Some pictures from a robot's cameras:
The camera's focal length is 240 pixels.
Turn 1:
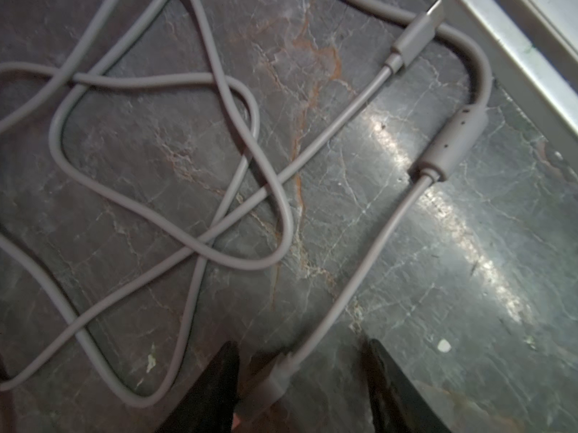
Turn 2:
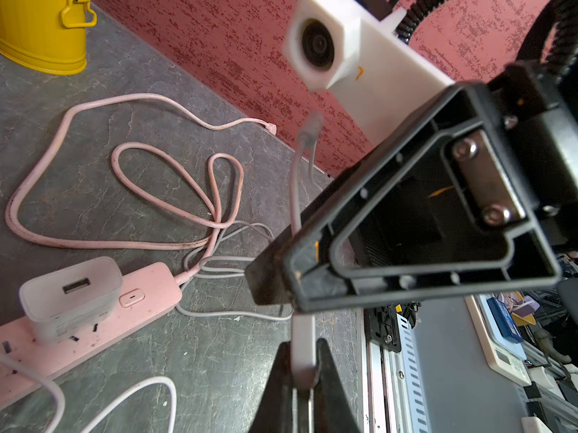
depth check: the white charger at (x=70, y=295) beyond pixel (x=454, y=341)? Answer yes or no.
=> no
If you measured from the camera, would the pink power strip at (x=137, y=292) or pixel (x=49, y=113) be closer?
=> the pink power strip at (x=137, y=292)
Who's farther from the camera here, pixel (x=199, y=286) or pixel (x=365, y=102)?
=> pixel (x=199, y=286)
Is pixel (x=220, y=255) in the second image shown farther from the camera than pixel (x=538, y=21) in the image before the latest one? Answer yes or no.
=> yes
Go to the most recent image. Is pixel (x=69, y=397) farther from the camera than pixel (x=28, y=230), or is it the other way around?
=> pixel (x=28, y=230)
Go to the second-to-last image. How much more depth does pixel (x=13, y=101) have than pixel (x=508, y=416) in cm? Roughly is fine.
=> around 4 cm
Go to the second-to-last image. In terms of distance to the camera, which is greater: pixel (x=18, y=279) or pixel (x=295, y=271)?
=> pixel (x=18, y=279)
